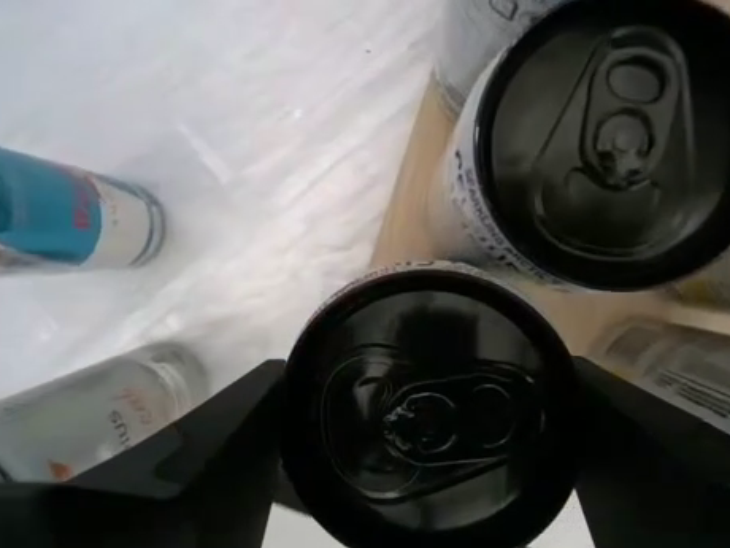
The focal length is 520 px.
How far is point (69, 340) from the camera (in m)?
0.316
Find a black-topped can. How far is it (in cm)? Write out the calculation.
Position in the image: (429, 415)
Endpoints: (286, 407), (575, 424)
Size in pixels = sqrt((575 - 286)^2 + (424 - 407)^2) = 289 px
Actual size ≈ 5.2 cm
Depth = focal length * actual size / size in pixels = 520 * 5.2 / 289 = 9.4 cm
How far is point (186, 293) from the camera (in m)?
0.308
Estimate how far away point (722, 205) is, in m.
0.091
